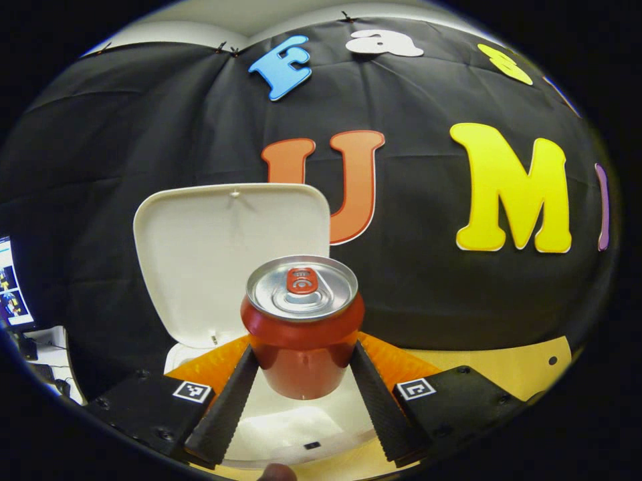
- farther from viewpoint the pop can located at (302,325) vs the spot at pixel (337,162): spot at pixel (337,162)
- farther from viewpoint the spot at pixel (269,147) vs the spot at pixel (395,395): spot at pixel (269,147)
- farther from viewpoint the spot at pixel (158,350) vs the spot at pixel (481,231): spot at pixel (158,350)
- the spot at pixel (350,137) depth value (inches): 16.6
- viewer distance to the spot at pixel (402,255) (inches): 16.2
